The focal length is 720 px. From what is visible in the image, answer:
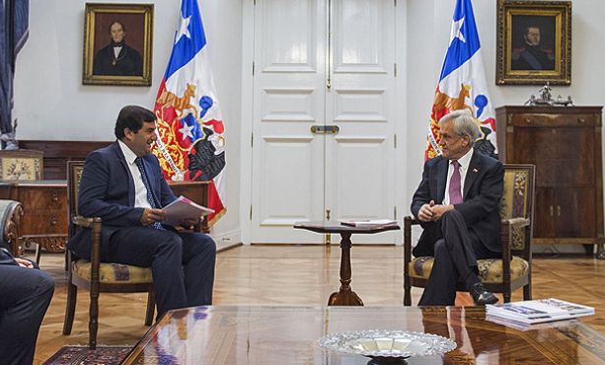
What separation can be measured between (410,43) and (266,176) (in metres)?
2.19

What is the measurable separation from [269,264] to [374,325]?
4330mm

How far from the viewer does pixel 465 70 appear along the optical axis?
6.71 m

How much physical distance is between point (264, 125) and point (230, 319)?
592cm

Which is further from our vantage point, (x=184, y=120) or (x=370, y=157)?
(x=370, y=157)

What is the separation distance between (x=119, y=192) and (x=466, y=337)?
210cm

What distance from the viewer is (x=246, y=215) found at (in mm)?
8259

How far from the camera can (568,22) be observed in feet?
22.9

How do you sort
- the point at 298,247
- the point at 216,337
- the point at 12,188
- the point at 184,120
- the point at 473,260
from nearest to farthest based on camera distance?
1. the point at 216,337
2. the point at 473,260
3. the point at 12,188
4. the point at 184,120
5. the point at 298,247

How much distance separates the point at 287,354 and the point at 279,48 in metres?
6.59

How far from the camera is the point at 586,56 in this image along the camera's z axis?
7110 millimetres

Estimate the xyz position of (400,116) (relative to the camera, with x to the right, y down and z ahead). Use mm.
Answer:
(1105, -741, 8114)

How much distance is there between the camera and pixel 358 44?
8.18 m

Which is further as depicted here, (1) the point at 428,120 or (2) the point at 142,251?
(1) the point at 428,120

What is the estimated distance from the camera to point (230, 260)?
6.84m

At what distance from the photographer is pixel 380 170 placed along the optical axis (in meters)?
8.16

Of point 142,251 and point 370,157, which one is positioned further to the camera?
point 370,157

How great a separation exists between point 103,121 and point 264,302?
131 inches

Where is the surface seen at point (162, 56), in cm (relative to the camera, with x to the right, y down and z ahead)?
(-138, -124, 721)

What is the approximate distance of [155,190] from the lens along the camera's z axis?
3.87 metres

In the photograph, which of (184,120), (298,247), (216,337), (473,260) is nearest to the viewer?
(216,337)

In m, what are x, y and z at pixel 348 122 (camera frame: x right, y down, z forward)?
(0.53, -0.68, 8.16)

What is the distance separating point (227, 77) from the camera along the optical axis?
756cm
